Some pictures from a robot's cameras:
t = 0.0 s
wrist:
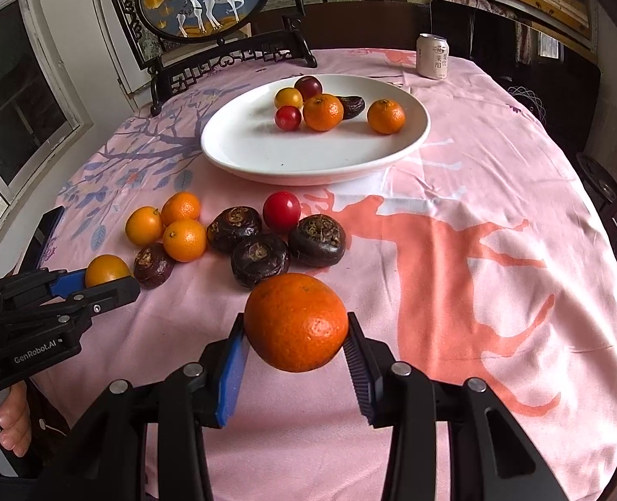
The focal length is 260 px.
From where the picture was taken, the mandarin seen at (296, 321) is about 9.5 cm away.
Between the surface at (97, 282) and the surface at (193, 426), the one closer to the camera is the surface at (193, 426).
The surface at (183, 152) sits 31.2 cm from the camera.
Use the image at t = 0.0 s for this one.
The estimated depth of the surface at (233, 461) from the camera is 10.5 cm.
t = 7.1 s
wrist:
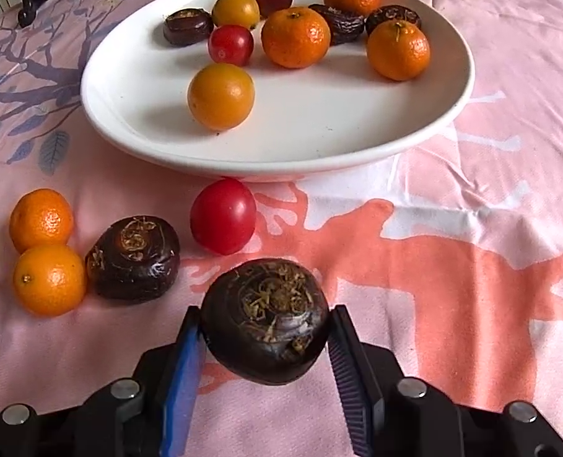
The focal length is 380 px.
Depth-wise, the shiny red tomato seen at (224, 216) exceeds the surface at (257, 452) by 3.1 cm.
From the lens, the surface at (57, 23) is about 36.9 cm away.
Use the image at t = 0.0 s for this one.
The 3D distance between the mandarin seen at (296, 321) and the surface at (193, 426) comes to 5.4 cm.
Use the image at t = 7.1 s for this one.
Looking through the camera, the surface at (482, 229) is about 16.8 cm away.
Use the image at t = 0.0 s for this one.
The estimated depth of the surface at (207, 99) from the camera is 42.4 cm.
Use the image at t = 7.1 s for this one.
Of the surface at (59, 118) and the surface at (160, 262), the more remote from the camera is the surface at (59, 118).
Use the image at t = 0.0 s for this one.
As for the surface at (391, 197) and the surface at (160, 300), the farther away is the surface at (391, 197).
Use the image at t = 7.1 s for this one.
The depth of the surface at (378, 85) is 22.6 cm.
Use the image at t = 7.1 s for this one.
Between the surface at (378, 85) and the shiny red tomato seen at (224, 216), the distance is 14.0 cm.
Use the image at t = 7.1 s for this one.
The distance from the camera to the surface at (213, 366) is 14.5 cm.
